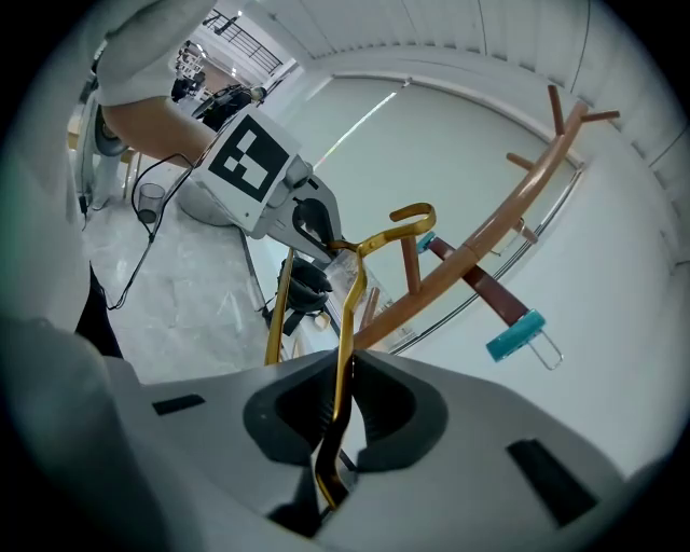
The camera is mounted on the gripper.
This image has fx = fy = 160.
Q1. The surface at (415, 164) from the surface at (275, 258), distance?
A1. 52.4 in

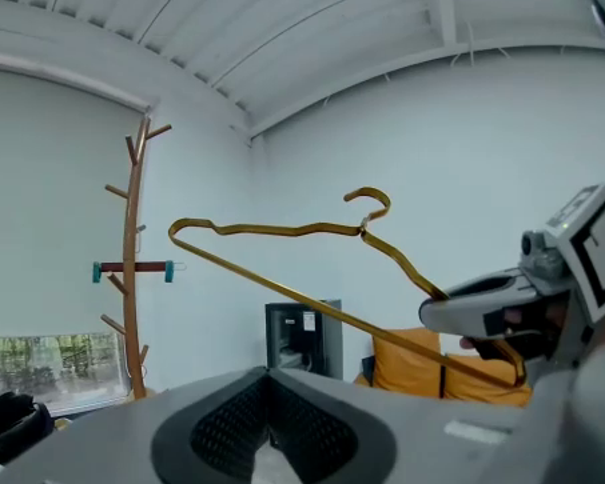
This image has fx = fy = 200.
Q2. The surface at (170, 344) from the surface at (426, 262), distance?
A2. 63.9 in

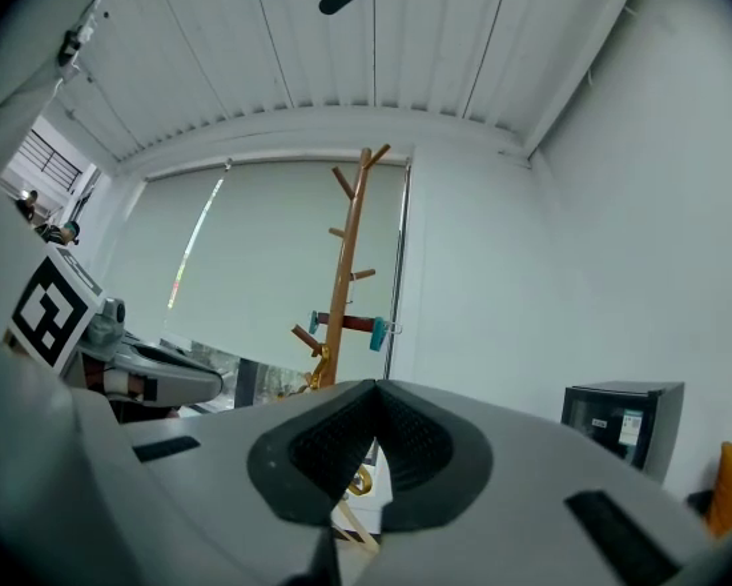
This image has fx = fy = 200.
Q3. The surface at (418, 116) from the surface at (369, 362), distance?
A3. 71.7 in

